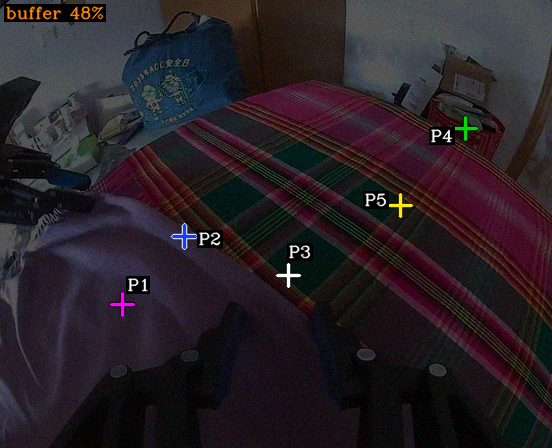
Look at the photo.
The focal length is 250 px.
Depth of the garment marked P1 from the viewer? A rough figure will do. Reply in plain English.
The camera sees the garment marked P1 at a depth of 0.13 m.
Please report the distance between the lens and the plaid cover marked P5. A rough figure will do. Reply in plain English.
In this image, the depth of the plaid cover marked P5 is roughly 0.17 m.
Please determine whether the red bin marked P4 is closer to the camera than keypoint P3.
No
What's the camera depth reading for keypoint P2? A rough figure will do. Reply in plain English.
The range from the camera to keypoint P2 is 0.15 m.
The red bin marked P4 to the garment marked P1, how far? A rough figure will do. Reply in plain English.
The red bin marked P4 and the garment marked P1 sit about 0.93 m from each other.
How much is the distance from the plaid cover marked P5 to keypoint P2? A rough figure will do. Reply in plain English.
A straight line from the plaid cover marked P5 to keypoint P2 would be 0.16 m long.
